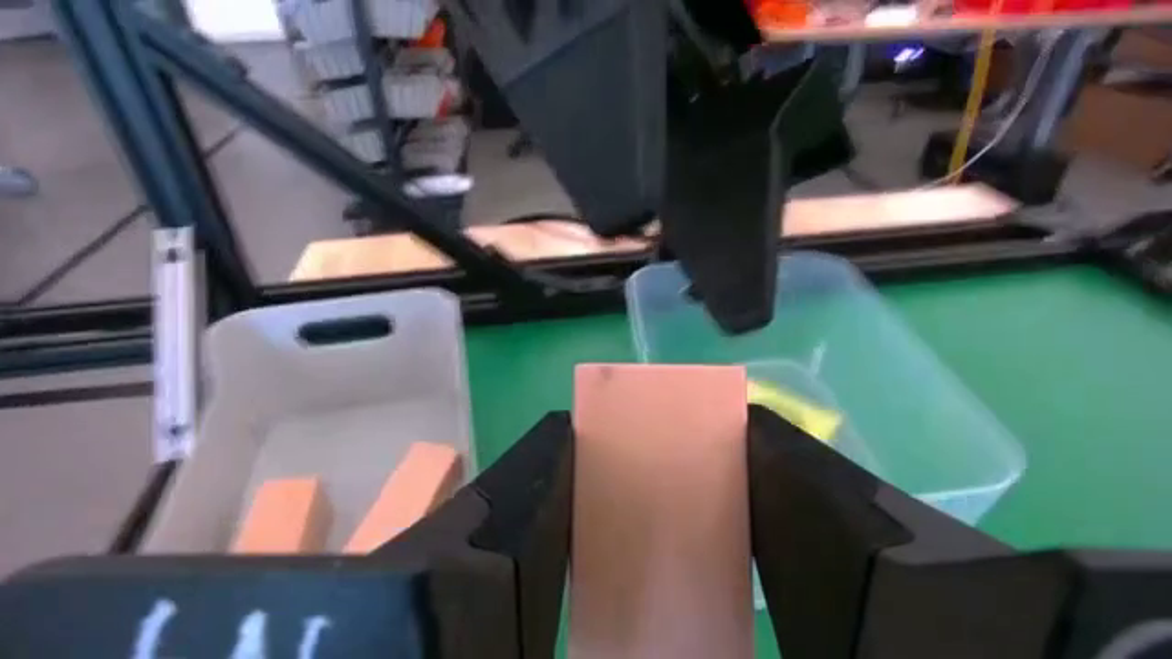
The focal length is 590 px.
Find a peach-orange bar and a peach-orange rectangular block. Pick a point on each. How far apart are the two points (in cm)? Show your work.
Peach-orange bar: at (286, 522), depth ≈ 28.3 cm
Peach-orange rectangular block: at (661, 594), depth ≈ 9.2 cm
Gap in the image plane ≈ 16.5 cm
Depth gap = 28.3 - 9.2 = 19.1 cm
Straight-line distance = √(gap in the image plane² + depth gap²) = √(16.5² + 19.1²) = 25.2 cm
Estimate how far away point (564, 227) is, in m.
0.59
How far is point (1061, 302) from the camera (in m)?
0.47
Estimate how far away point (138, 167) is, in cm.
34.7
